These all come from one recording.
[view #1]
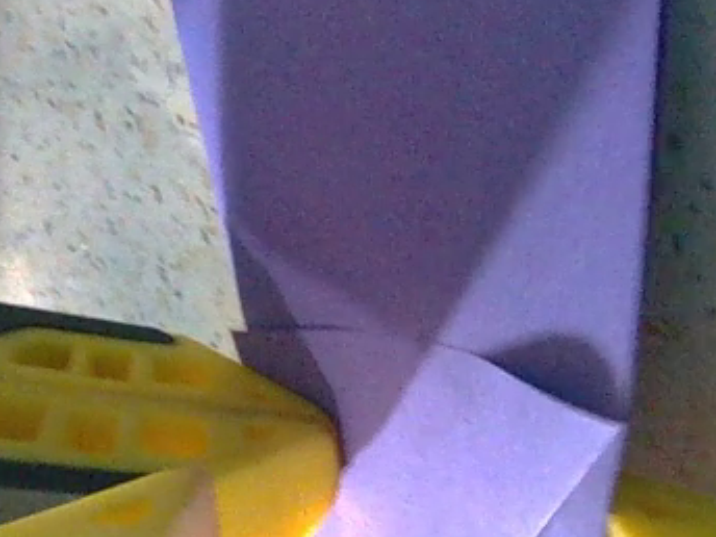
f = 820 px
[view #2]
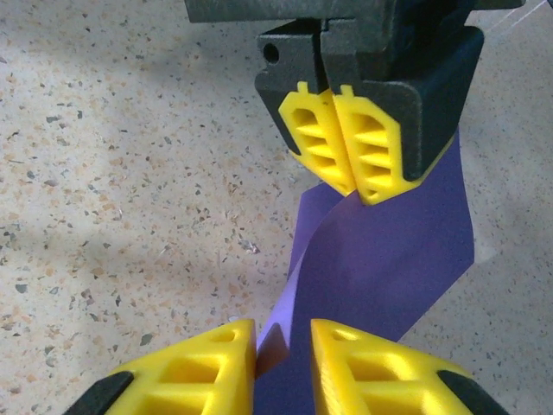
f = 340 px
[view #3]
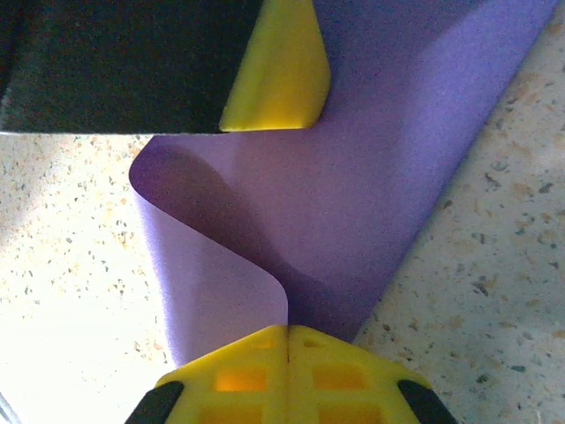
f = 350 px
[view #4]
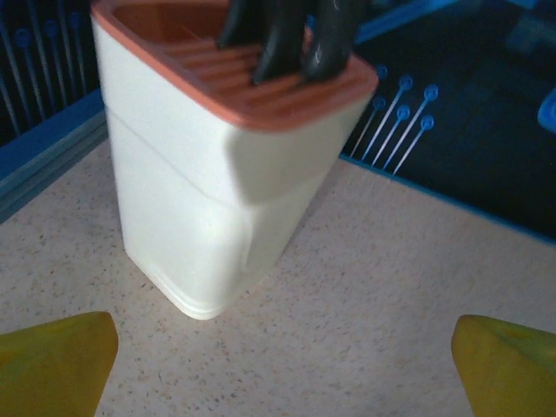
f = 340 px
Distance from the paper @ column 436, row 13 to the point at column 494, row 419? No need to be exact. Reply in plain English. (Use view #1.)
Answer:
Close to 0.06 metres.
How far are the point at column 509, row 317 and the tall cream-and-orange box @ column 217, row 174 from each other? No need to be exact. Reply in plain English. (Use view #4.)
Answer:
Estimated: 0.38 metres.
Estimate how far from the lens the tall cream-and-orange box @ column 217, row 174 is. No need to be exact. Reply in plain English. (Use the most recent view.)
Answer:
Depth: 0.17 metres.
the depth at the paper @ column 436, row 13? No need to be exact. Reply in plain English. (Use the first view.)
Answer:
That's 0.11 metres.
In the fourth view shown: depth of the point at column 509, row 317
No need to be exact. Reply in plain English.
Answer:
Looks like 0.38 metres.
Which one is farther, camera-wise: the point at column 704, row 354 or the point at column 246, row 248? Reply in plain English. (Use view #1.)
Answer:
That would be the point at column 246, row 248.
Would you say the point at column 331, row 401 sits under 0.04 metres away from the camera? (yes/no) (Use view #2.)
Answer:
No
